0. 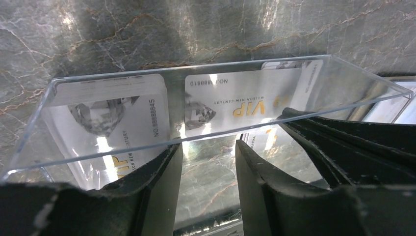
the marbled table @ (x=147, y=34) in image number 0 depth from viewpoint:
11.2 centimetres.
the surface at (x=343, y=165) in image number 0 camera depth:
10.8 centimetres.
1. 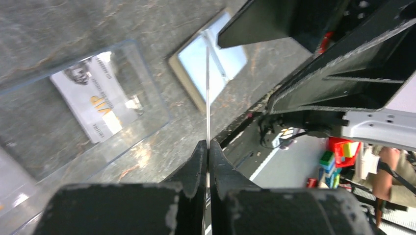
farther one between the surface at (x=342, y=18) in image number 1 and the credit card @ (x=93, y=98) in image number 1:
The credit card @ (x=93, y=98) in image number 1.
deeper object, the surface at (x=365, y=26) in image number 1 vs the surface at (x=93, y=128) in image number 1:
The surface at (x=93, y=128) in image number 1.
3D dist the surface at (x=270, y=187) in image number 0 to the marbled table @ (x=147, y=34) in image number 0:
9.5 centimetres.
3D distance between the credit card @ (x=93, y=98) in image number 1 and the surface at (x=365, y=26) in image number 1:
24.4 centimetres.
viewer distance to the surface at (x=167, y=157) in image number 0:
10.8 centimetres.
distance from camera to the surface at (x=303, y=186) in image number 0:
7.3 centimetres.
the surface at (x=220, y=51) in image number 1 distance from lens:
34.8 centimetres.
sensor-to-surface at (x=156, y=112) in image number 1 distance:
29.5 centimetres.
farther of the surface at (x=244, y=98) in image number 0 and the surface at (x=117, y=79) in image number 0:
The surface at (x=244, y=98) in image number 0.
